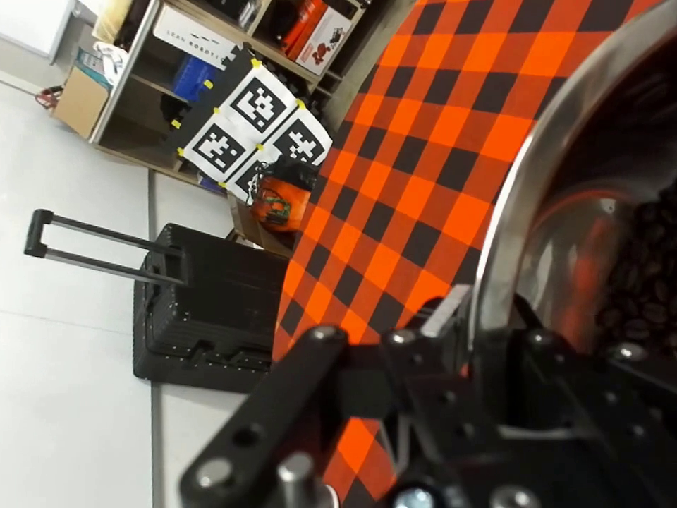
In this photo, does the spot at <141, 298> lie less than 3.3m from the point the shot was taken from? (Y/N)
Y.
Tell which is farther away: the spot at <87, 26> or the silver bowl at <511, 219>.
spot at <87, 26>
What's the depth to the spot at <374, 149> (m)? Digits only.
0.64
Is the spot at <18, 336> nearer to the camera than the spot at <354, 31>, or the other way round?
spot at <18, 336>
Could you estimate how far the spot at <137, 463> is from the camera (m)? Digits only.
1.84
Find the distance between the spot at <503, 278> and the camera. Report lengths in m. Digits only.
0.13
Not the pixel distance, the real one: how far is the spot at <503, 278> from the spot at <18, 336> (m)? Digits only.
2.21
